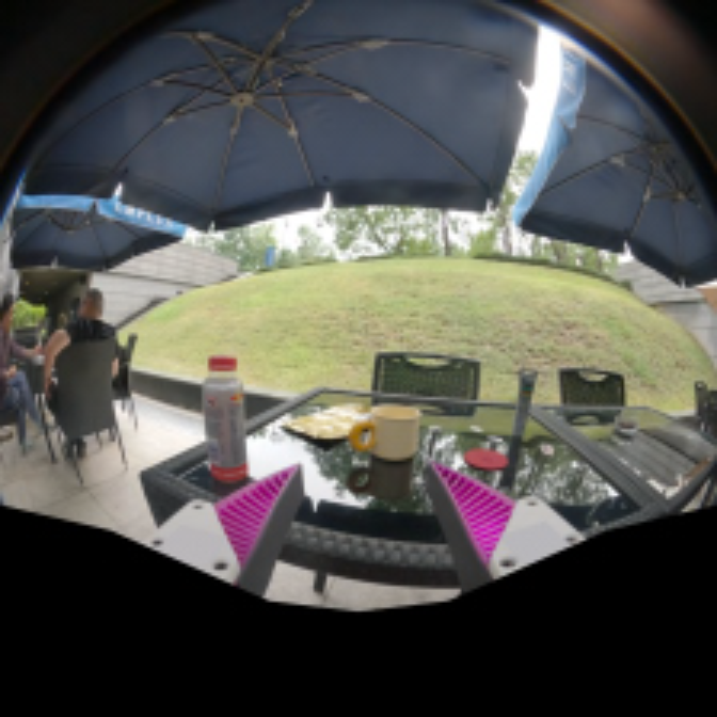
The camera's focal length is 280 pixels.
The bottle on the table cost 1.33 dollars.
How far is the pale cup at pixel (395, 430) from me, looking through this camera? 0.45 m
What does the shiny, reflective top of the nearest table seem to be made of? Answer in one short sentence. The tabletop seems to be made of dark glass.
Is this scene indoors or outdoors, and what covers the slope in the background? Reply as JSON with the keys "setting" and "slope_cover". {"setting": "outdoors", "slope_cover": "grass"}
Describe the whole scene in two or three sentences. A gripper with magenta ridged fingers faces a dark, reflective table holding a bottle, a cream mug with a yellow handle, a red disc and a flat patterned item. Large dark blue umbrellas spread overhead, and a grassy slope rises behind the table. On the left, people are sitting on chairs on a paved area.
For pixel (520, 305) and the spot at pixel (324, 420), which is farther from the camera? pixel (520, 305)
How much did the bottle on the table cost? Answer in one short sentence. The bottle cost 1.33 dollars.
